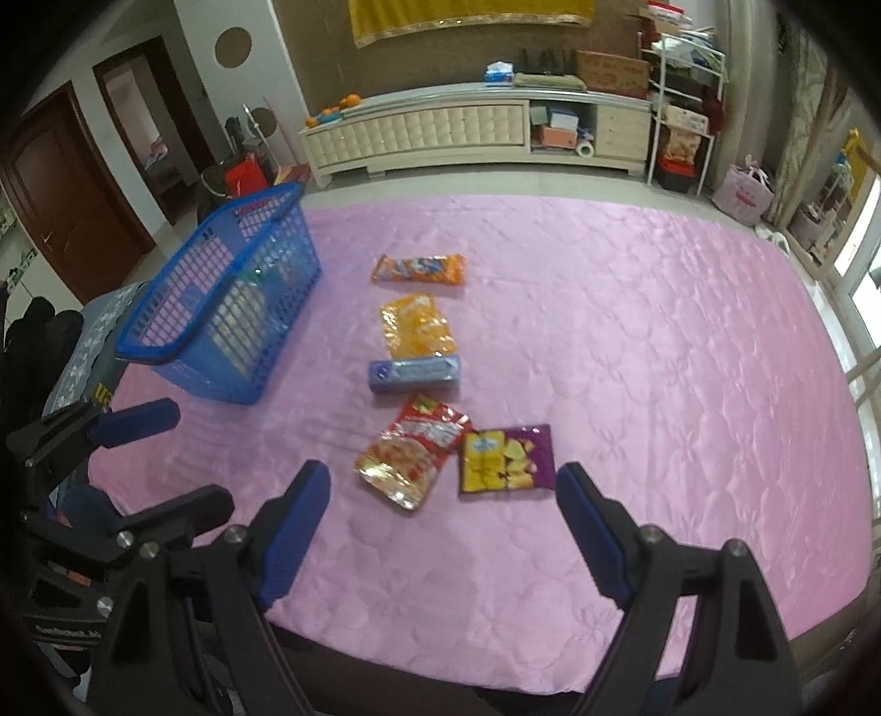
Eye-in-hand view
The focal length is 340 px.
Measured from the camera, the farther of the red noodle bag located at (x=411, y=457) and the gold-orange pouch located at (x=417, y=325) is the gold-orange pouch.
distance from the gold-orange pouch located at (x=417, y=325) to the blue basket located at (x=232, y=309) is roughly 18.1 cm
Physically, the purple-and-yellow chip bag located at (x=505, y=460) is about 7.3 cm in length.
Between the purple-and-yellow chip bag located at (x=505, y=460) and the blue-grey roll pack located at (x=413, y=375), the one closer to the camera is the purple-and-yellow chip bag.
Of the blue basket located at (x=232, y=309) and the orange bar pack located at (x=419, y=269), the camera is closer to the blue basket.
